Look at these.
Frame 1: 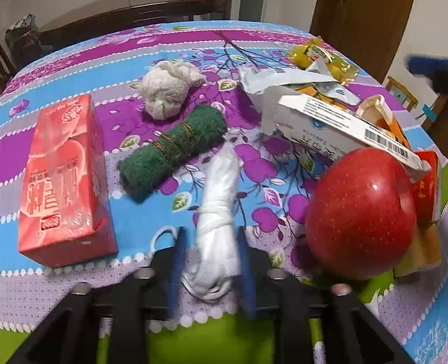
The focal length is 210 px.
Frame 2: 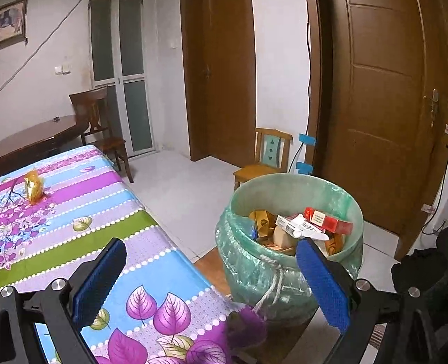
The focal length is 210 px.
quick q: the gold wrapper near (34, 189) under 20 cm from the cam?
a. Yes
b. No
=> b. No
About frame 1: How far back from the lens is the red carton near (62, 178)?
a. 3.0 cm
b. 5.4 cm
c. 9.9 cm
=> c. 9.9 cm
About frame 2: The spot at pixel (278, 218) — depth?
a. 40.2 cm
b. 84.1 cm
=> a. 40.2 cm
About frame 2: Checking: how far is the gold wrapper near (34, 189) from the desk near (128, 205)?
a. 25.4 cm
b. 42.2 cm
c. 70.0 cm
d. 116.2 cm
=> a. 25.4 cm
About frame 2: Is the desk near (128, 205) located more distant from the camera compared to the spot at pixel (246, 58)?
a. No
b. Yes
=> a. No
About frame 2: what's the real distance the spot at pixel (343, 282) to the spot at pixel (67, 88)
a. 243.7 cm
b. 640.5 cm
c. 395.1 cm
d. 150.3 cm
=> a. 243.7 cm
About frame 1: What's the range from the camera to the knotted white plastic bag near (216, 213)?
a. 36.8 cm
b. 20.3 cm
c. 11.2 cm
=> c. 11.2 cm
